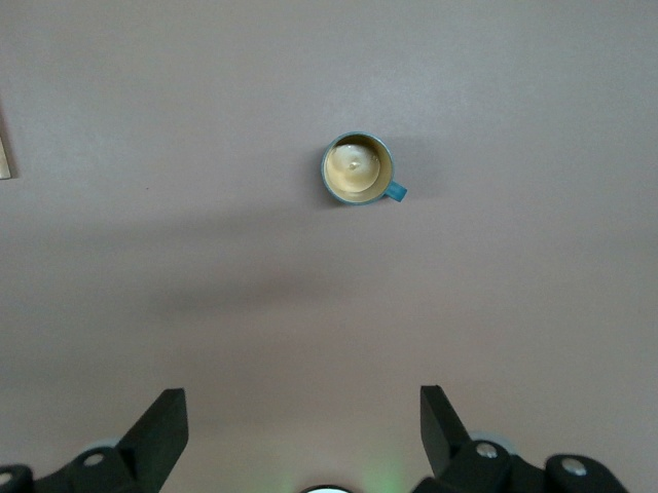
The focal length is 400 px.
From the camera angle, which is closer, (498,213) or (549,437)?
(498,213)

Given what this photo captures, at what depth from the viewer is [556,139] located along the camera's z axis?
526 mm

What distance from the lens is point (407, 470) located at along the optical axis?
2.185 feet

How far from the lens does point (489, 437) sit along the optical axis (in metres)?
0.643

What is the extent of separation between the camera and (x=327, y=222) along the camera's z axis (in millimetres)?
561

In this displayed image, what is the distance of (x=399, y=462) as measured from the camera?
66.2 cm

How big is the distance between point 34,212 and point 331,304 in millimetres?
447

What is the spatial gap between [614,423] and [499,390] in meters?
0.200

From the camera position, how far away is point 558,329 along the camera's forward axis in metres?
0.595

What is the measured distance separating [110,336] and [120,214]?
19.6cm

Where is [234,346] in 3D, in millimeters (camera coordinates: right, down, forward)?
(-149, 152, 612)

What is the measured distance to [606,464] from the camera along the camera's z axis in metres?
0.656

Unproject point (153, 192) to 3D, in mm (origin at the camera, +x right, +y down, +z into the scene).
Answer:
(-249, -78, 554)

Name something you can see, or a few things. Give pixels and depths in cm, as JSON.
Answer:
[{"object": "cup", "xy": [359, 169], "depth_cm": 54.1}]

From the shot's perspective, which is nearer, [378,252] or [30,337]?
[378,252]

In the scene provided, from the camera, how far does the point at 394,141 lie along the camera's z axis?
1.742 feet

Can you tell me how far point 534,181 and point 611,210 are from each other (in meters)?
0.119
